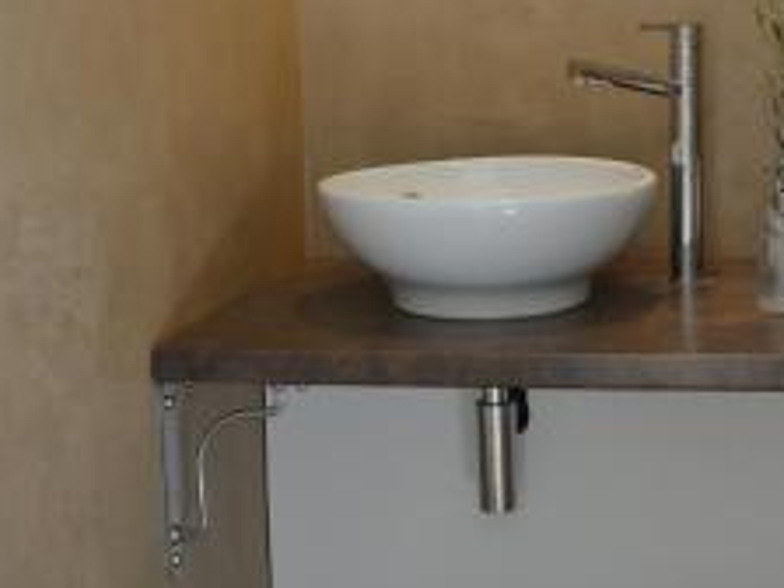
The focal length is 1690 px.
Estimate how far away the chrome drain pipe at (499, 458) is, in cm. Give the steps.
Opposite edges: (502, 387), (502, 515)
Actual size ~ 16.6 cm
Size in pixels = 515 - 387 = 128 px
Depth = focal length * actual size / size in pixels = 1690 * 16.6 / 128 = 219.2 cm
